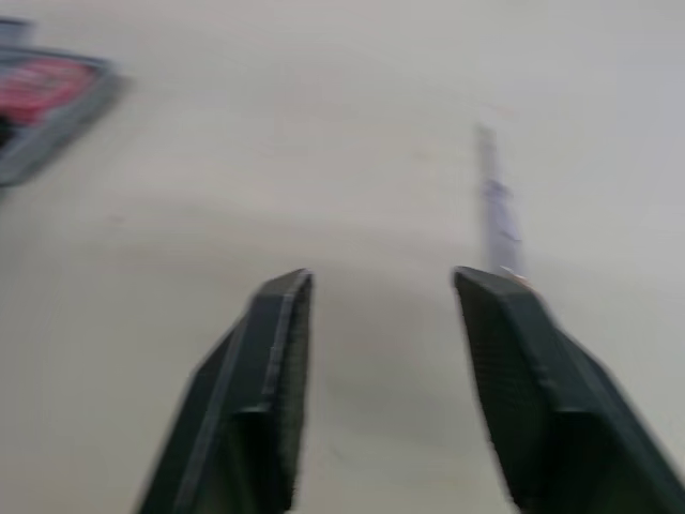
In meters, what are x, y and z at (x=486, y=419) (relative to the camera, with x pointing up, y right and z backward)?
(-0.031, 0.028, -0.079)

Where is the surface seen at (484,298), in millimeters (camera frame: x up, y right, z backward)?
(-8, 27, -80)

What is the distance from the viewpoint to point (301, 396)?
77 millimetres

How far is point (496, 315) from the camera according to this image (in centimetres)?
7.4

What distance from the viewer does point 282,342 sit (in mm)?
66

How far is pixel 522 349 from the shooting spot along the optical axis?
64 millimetres

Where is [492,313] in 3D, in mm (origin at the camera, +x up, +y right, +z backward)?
(-10, 27, -75)

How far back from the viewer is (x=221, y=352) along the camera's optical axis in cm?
6.8

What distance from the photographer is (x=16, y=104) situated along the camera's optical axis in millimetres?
261

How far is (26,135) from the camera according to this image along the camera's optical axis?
0.844 feet

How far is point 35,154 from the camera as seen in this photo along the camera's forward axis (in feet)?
0.812

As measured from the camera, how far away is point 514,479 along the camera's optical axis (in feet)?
0.228
